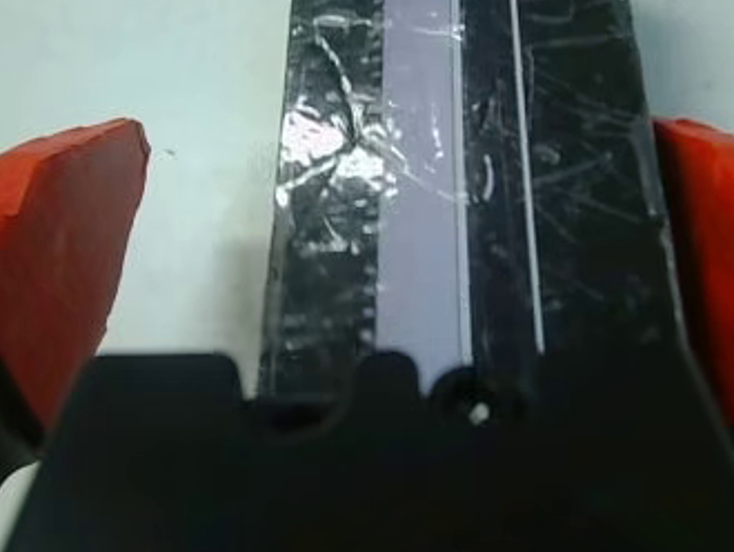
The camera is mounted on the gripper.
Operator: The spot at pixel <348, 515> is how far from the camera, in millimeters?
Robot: 50
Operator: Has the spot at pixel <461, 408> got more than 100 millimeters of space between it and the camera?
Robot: No.
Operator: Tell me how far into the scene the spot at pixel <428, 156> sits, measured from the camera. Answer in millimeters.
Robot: 96
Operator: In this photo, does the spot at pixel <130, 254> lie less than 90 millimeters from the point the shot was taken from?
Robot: No.
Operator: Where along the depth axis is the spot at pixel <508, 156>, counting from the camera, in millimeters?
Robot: 93
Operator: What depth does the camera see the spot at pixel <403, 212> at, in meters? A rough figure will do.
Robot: 0.09
